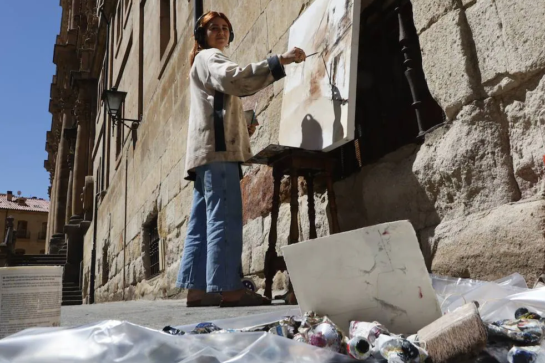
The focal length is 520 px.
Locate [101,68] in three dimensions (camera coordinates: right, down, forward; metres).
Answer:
(-6.74, -4.44, 20.52)

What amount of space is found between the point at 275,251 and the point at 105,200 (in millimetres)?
12338

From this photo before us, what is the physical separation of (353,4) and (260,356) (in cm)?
235

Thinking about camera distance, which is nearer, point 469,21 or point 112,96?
point 469,21

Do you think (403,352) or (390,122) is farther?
(390,122)

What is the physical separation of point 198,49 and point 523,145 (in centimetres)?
240

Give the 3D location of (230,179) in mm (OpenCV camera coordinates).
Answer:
(-270, -15, 3375)

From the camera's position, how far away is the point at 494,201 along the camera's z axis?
2.20 metres

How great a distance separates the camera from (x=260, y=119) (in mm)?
4688

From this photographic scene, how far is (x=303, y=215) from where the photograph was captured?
3672mm

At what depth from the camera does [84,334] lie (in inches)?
48.5

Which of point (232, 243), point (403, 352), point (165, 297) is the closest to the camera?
point (403, 352)

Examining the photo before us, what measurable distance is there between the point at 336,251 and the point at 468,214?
1123 mm

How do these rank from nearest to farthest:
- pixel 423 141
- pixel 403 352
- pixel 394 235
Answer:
pixel 403 352 < pixel 394 235 < pixel 423 141

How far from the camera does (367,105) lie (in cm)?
342

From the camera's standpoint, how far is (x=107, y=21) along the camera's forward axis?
1769 centimetres

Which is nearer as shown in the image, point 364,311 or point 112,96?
point 364,311

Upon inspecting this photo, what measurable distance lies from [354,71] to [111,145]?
1277 cm

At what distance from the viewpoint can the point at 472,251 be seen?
7.37 ft

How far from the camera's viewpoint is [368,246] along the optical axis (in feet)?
4.65

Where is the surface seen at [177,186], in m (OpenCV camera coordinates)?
(-1.22, 0.06, 6.74)

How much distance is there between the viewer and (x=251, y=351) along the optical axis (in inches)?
44.9

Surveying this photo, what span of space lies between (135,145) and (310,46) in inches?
292
